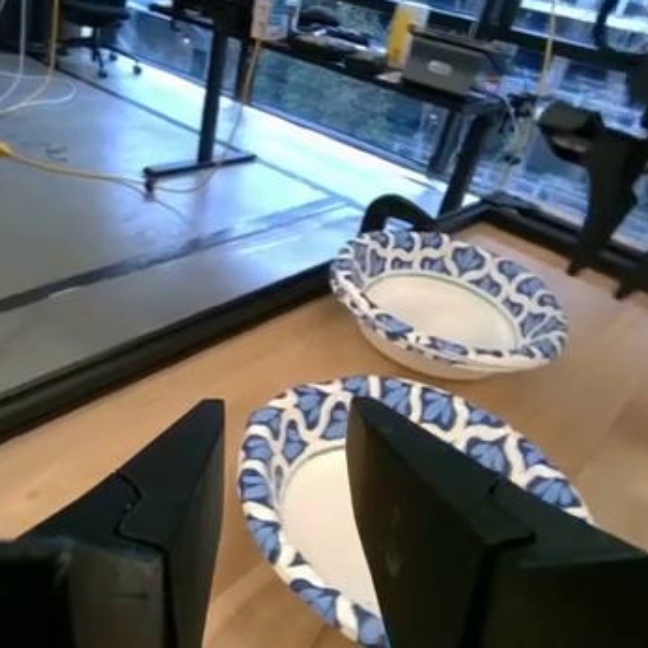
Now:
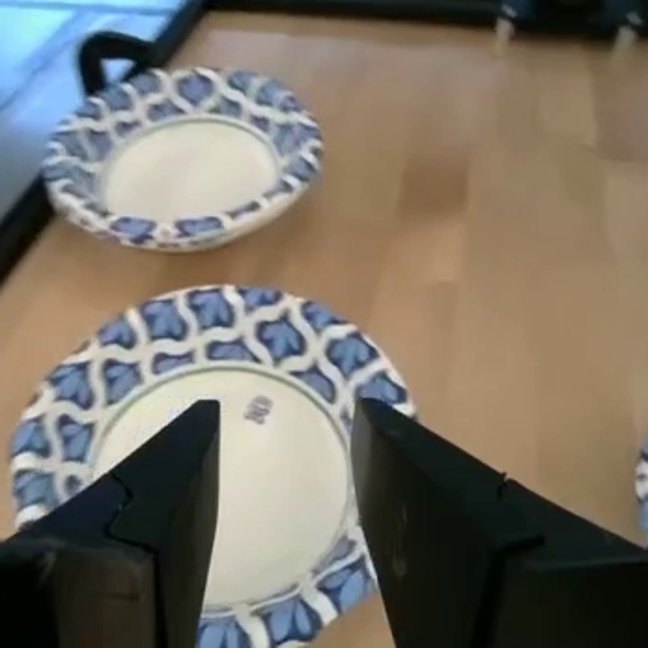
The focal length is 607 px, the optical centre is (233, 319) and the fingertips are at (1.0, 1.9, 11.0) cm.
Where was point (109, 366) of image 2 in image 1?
[337, 408]
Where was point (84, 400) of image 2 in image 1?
[311, 420]
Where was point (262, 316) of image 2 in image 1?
[478, 433]
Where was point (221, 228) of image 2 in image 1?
[465, 356]
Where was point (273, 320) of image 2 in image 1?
[487, 440]
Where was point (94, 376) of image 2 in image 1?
[325, 407]
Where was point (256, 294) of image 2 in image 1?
[481, 414]
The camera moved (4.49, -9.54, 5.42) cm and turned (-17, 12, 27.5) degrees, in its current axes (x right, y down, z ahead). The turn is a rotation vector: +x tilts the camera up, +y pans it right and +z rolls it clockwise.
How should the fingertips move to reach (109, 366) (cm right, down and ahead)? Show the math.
Match in image 1: (337, 408)
Lens distortion: small
Corrected for the turn = (337, 408) rotated by (17, -12, -27.5) degrees = (199, 205)
Parallax in y = 205 − 366 = -161 px
Pixels from centre = 205 − 319 = -114 px
Depth = (focal length × move down − pixels from centre × move ahead) / parallax = (607 × (-9.54) − (-114) × 5.42) / (-161) = (-5790.78 − (-617.88)) / (-161) = -5172.9 / (-161) = 32.1 cm
Right of the camera = (x − centre x) × depth / focal length = (109 − 233) × 32.1 / 607 = -6.6 cm
Down from the camera = (y − centre y) × depth / focal length = (366 − 319) × 32.1 / 607 = 2.5 cm
Offset = (right, down, depth) − fingertips = (-6.6, 2.5, 32.1) − (1.0, 1.9, 11.0) = (-7.6, 0.6, 21.1) cm
Between the fingers? no
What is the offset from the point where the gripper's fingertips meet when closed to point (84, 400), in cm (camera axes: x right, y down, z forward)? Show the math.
Match in image 1: (311, 420)
Lens distortion: small
Corrected for the turn = (311, 420) rotated by (17, -12, -27.5) degrees = (182, 228)
Parallax in y = 228 − 400 = -172 px
Pixels from centre = 228 − 319 = -91 px
Depth = (focal length × move down − pixels from centre × move ahead) / parallax = (607 × (-9.54) − (-91) × 5.42) / (-172) = (-5790.78 − (-493.22)) / (-172) = -5297.56 / (-172) = 30.8 cm
Right of the camera = (x − centre x) × depth / focal length = (84 − 233) × 30.8 / 607 = -7.6 cm
Down from the camera = (y − centre y) × depth / focal length = (400 − 319) × 30.8 / 607 = 4.1 cm
Offset = (right, down, depth) − fingertips = (-7.6, 4.1, 30.8) − (1.0, 1.9, 11.0) = (-8.6, 2.2, 19.8) cm
Between the fingers? no
